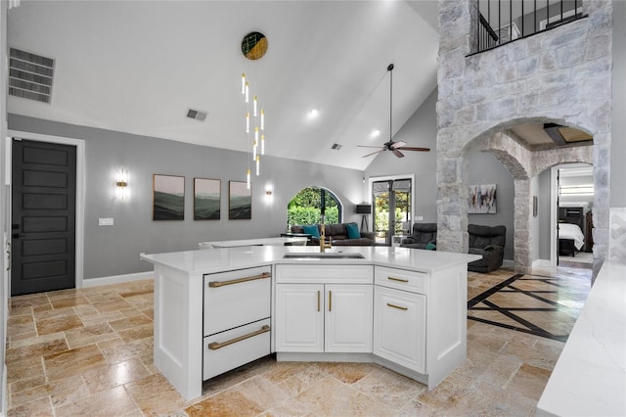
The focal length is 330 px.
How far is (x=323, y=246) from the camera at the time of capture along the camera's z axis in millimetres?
3029

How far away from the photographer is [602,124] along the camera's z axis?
123 inches

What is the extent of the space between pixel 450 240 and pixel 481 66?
2.13 metres

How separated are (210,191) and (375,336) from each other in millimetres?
4978

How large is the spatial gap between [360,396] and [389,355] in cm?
40

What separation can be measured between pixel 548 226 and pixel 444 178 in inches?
191

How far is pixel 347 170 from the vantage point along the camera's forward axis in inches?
390

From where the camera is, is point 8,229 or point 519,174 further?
point 519,174

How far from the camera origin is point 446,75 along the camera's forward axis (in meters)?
4.23

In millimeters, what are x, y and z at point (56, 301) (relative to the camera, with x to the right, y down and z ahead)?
(-3418, 1244, 4395)

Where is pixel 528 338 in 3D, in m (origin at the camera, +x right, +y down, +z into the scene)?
(2.14, 1.29, 3.28)

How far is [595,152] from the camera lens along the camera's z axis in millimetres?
3166

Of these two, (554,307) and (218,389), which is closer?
(218,389)

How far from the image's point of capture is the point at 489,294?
16.5 ft

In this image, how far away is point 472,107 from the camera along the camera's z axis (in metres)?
4.01

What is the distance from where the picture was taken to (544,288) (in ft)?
17.6

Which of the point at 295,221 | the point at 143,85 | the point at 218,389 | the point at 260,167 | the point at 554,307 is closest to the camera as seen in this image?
the point at 218,389

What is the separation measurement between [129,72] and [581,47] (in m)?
5.58

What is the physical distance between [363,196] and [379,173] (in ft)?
2.82

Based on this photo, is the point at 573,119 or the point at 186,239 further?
the point at 186,239

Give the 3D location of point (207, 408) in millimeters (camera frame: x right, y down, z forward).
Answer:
(-653, 1243, 2051)

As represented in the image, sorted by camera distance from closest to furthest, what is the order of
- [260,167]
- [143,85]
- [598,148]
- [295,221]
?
[598,148], [143,85], [260,167], [295,221]

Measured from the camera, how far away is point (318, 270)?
2557 mm
